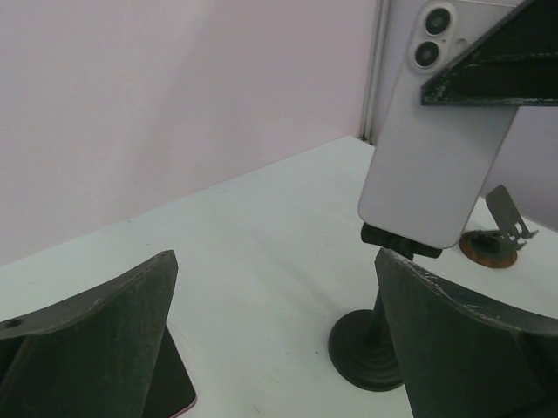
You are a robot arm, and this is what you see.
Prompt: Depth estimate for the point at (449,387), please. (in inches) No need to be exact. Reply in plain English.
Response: The distance between the lens and the point at (449,387) is 3 in.

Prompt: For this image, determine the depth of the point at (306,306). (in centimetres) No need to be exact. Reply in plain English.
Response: The point at (306,306) is at a depth of 52 cm.

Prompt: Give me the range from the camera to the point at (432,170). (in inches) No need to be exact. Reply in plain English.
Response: The range from the camera to the point at (432,170) is 9 in.

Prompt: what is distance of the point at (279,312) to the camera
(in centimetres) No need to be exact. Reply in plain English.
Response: In this image, the depth of the point at (279,312) is roughly 51 cm.

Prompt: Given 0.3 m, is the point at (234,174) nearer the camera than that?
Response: no

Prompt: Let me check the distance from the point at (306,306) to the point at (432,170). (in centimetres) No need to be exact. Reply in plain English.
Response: A straight line from the point at (306,306) to the point at (432,170) would be 35 cm long.

